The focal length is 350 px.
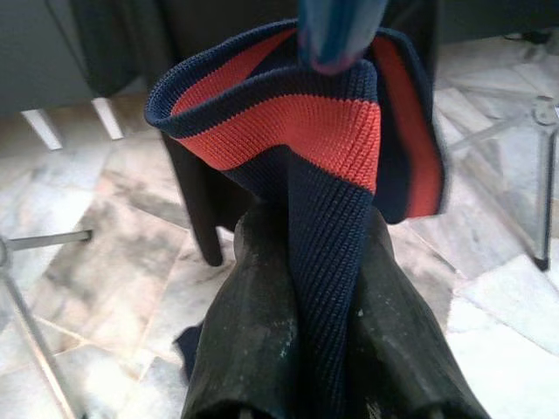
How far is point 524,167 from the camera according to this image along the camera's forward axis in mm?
1020

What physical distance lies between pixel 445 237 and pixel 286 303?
0.916 metres

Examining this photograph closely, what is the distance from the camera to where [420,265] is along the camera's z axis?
0.828 meters

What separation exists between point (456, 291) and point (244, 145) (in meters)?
0.848

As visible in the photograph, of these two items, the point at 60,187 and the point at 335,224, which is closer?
the point at 335,224

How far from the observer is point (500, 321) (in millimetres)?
750

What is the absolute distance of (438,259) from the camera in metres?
0.837

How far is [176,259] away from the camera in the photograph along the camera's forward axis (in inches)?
32.56

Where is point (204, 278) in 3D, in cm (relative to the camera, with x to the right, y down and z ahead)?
(-17.0, 15.8, 79.9)

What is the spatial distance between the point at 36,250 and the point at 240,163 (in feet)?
3.188

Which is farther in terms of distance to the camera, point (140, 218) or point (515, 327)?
point (140, 218)

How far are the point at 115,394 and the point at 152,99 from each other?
748 mm

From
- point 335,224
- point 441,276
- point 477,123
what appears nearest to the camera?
point 335,224

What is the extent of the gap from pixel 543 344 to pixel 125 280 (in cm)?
91.0

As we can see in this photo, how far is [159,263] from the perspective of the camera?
0.821m

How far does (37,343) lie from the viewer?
0.572 m

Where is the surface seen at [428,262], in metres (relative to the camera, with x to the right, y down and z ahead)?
(0.356, 0.126, 0.833)

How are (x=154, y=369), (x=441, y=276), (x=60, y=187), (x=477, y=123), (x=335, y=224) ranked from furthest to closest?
1. (x=477, y=123)
2. (x=60, y=187)
3. (x=441, y=276)
4. (x=154, y=369)
5. (x=335, y=224)

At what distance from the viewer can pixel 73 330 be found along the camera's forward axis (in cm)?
73.3

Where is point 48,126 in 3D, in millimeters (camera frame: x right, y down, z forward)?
(-639, -231, 966)

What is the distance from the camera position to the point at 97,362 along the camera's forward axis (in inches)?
27.29

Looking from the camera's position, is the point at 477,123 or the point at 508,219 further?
the point at 477,123

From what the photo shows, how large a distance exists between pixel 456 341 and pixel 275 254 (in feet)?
2.623
